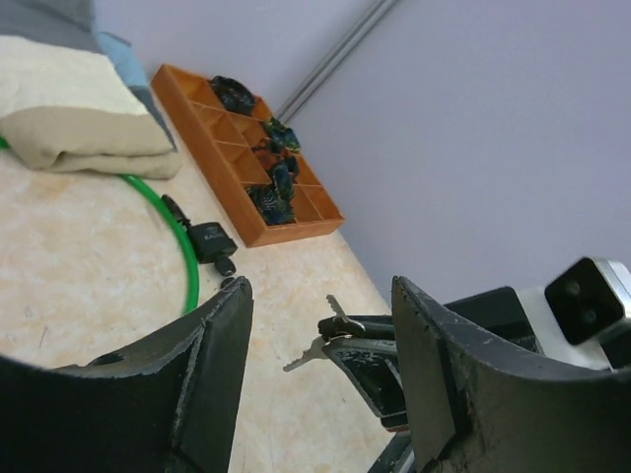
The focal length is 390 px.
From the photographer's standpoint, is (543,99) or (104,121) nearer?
(104,121)

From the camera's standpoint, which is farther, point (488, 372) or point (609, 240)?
point (609, 240)

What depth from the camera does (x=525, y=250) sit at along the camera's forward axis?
2.325ft

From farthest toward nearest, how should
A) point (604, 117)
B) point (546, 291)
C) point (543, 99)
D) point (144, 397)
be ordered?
1. point (543, 99)
2. point (604, 117)
3. point (546, 291)
4. point (144, 397)

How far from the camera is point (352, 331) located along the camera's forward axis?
0.194m

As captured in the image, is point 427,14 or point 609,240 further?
point 427,14

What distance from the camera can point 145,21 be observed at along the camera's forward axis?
593 mm

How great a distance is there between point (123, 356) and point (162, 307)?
36.9 centimetres

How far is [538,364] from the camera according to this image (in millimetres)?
70

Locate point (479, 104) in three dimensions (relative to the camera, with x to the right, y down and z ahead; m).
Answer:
(0.306, -0.254, 0.735)

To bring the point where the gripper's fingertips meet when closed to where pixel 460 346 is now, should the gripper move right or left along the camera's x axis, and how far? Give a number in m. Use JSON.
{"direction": "right", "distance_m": 0.029}

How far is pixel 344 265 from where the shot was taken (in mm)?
769

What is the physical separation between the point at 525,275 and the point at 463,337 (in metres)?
0.716

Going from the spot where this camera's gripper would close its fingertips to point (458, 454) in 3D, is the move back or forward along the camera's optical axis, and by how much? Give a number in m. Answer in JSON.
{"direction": "back", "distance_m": 0.072}

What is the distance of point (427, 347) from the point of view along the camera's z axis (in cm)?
9.6

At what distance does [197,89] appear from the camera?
2.327 feet

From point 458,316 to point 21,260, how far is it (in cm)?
39.2

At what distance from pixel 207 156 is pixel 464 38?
21.40 inches

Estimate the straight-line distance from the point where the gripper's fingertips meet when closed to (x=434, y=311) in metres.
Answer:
0.054

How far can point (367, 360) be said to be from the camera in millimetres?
201

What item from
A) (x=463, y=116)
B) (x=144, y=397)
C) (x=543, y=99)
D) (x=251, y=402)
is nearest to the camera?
(x=144, y=397)

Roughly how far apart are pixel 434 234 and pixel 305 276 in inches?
12.03

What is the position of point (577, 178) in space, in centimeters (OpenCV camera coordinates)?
(44.5, -10.1, 66.1)

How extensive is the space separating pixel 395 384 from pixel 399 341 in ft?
0.362

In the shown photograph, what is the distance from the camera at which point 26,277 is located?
0.339 m

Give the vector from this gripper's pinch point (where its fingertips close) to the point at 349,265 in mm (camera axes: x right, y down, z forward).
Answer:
(58, 39, 634)

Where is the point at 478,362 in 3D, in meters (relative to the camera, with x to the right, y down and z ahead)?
(0.029, 0.023, 0.071)
